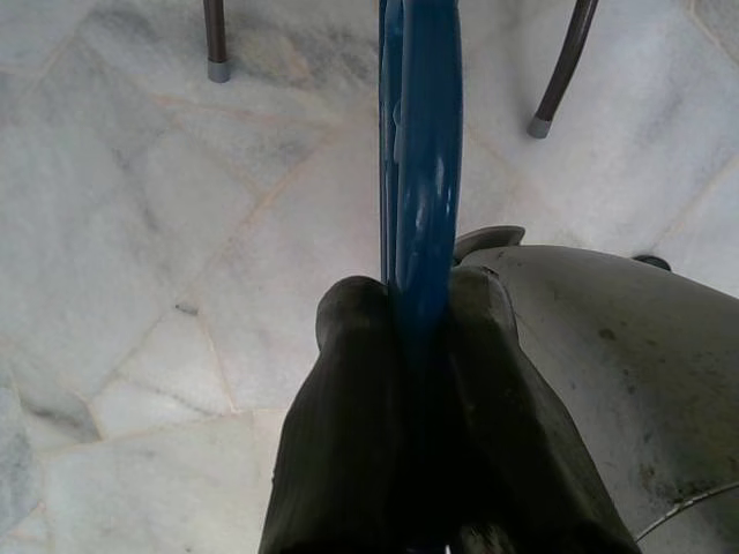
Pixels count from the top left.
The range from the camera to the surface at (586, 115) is 0.572 meters.
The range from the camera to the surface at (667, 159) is 0.578 meters.
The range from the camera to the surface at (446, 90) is 0.069 meters.
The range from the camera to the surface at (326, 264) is 0.606 meters.
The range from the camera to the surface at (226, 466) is 0.655 meters.
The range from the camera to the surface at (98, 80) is 0.582 meters.
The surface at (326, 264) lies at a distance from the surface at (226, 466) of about 0.320 meters.
